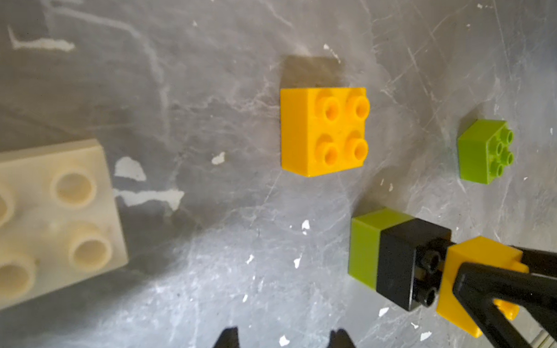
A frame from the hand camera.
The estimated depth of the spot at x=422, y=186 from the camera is 200 mm.
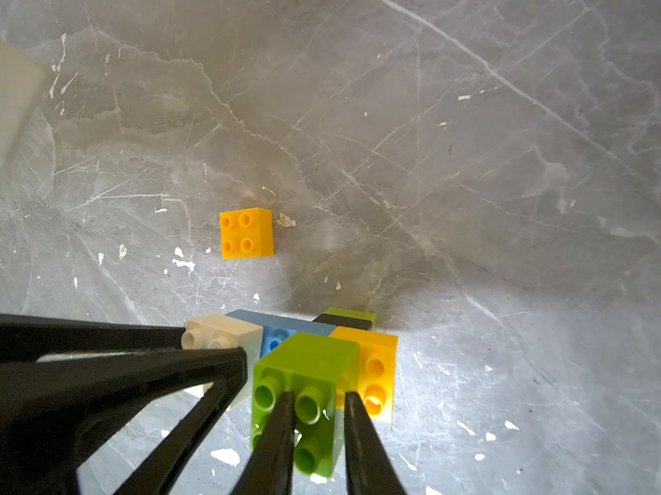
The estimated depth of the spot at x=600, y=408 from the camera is 146 mm.
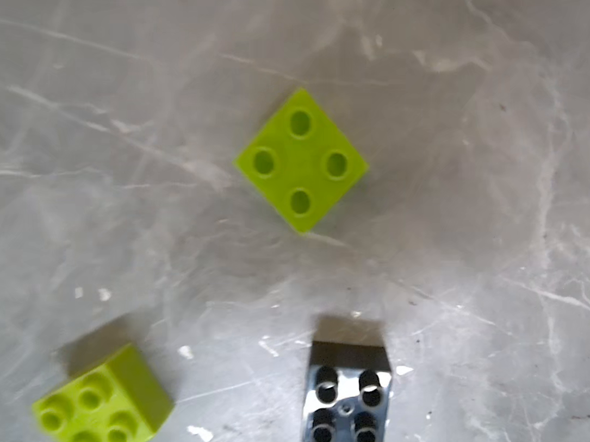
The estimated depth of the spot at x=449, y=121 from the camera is 136 mm.
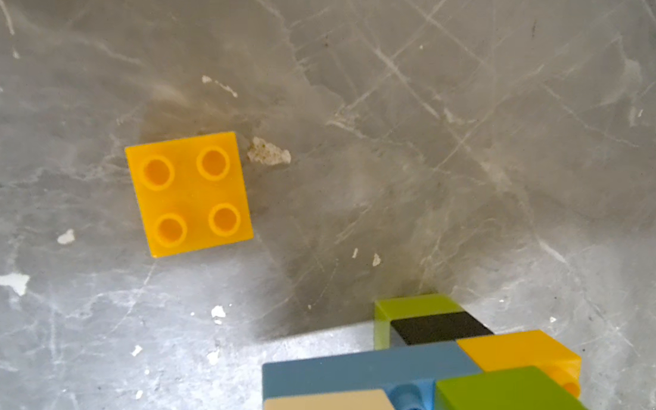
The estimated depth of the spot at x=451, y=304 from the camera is 156 mm.
